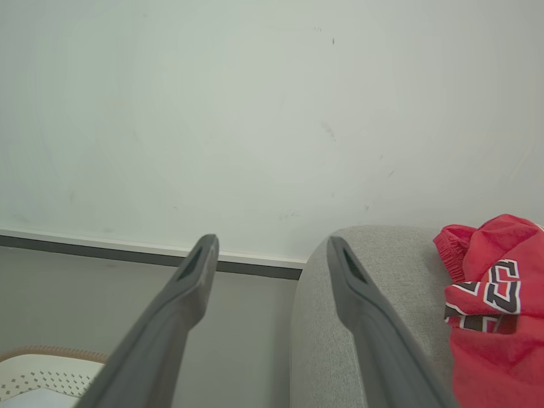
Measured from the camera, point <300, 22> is 52 cm away.
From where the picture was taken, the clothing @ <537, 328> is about 17 cm away.
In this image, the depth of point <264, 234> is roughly 74 cm.
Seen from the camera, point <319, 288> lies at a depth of 37 cm.
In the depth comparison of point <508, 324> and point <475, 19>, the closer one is point <508, 324>.
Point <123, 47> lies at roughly 56 cm from the camera.
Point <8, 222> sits 79 cm from the camera.
